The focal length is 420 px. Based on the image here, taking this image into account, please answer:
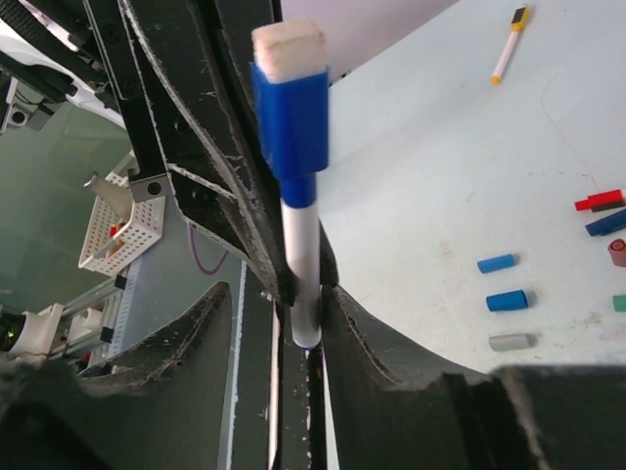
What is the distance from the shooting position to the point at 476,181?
1.569 ft

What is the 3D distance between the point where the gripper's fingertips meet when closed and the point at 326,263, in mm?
26

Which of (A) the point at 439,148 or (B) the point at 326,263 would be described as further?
(A) the point at 439,148

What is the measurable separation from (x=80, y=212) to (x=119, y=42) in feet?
5.37

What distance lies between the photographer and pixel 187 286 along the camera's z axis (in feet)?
2.44

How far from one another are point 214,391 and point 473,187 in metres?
0.43

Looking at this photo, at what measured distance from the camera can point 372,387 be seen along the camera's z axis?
0.222 feet

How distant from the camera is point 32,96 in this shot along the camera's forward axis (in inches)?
32.03

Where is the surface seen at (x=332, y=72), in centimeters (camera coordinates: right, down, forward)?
(3.4, -30.5, 79.9)

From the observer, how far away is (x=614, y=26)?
461 mm

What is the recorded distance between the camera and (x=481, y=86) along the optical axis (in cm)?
53.5

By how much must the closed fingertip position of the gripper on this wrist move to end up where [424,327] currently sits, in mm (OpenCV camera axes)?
(126, 76, 288)

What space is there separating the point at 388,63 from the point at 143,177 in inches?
23.05

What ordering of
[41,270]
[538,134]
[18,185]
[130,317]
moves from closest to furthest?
[538,134], [130,317], [18,185], [41,270]

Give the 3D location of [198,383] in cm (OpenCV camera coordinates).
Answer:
(-2.2, 2.9, 8.0)

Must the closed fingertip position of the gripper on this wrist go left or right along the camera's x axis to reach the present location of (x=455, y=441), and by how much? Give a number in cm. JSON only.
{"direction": "right", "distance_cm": 2.9}

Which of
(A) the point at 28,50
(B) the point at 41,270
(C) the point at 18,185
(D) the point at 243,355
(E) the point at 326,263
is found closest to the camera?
(E) the point at 326,263

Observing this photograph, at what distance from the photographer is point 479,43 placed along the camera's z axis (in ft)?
1.87

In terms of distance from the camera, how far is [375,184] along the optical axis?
573 mm

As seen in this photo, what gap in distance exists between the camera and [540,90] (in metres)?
0.48

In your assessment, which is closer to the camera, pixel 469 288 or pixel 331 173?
pixel 469 288

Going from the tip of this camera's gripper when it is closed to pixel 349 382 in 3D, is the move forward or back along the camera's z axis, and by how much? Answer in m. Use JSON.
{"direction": "back", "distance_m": 0.060}

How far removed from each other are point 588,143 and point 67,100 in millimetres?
555

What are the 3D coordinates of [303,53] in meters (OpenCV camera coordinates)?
(-0.002, -0.032, 0.075)

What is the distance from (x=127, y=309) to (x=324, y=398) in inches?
21.50

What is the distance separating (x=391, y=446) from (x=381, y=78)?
67.2 centimetres

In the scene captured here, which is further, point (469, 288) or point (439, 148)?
point (439, 148)
